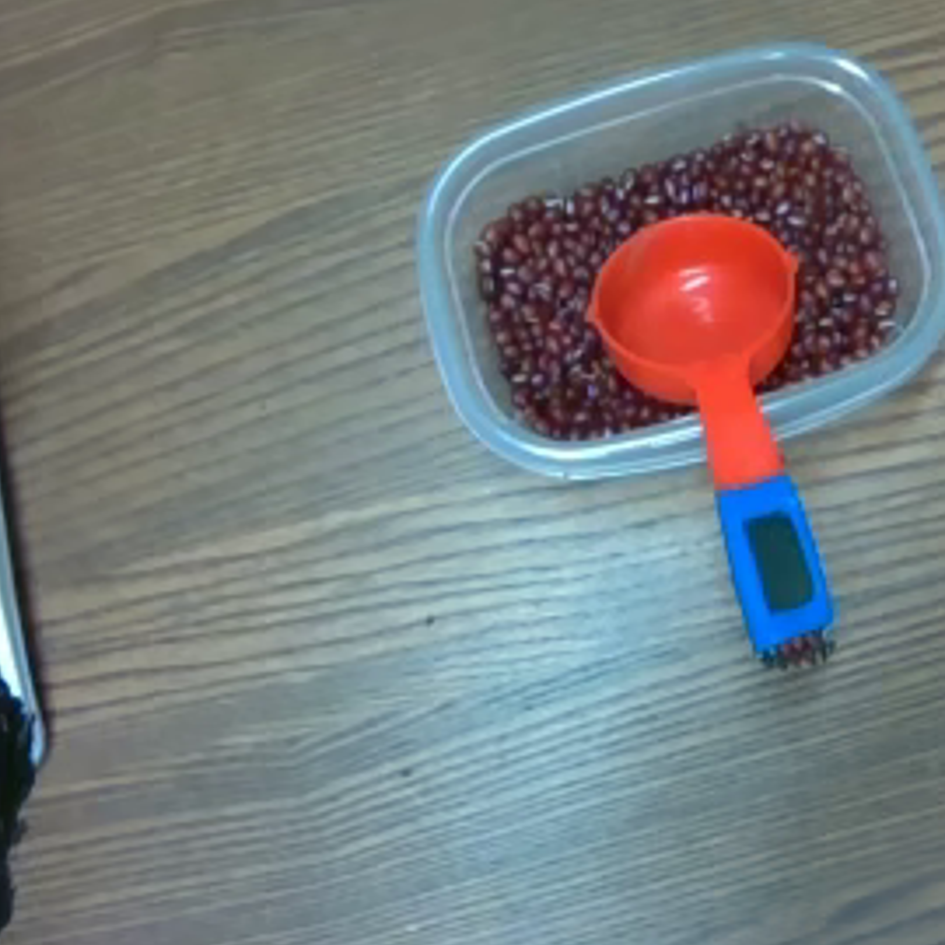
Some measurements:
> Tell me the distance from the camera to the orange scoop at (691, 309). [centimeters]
38.1 cm
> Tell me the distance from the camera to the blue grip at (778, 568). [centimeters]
29.6 cm
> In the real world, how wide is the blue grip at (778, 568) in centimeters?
2.3 cm
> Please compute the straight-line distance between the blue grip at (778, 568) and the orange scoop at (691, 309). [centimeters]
11.1 cm
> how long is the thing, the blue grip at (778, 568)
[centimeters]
4.1 cm
